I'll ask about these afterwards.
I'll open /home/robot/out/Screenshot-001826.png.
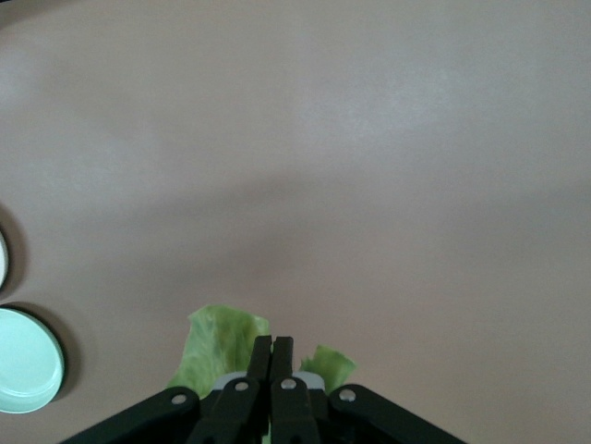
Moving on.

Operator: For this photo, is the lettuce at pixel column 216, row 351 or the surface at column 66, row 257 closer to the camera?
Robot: the lettuce at pixel column 216, row 351
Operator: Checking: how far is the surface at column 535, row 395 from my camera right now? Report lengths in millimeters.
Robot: 571 mm
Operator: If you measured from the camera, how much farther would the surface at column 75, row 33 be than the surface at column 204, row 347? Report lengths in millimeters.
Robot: 342 mm
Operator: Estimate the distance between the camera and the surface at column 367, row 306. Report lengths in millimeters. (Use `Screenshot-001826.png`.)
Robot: 560 mm
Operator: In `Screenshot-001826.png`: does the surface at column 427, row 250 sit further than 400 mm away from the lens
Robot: yes
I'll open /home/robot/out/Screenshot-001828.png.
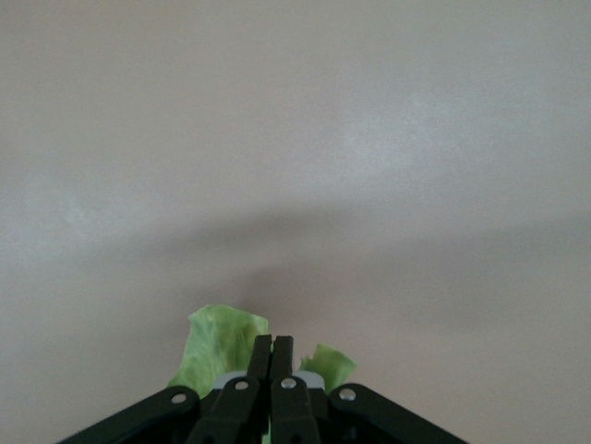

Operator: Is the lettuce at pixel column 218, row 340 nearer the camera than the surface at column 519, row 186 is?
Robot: yes
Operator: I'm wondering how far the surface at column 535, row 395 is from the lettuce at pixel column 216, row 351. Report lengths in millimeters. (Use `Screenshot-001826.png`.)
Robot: 627 mm
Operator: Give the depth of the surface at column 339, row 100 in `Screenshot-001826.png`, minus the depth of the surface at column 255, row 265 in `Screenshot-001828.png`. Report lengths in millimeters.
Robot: 123 mm
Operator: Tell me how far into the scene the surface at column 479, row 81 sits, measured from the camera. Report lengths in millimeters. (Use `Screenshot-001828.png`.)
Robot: 336 mm
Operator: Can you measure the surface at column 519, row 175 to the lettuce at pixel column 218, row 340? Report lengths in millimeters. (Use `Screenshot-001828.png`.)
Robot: 324 mm
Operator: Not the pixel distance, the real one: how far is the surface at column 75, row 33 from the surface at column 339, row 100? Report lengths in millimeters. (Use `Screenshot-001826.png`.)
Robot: 389 mm
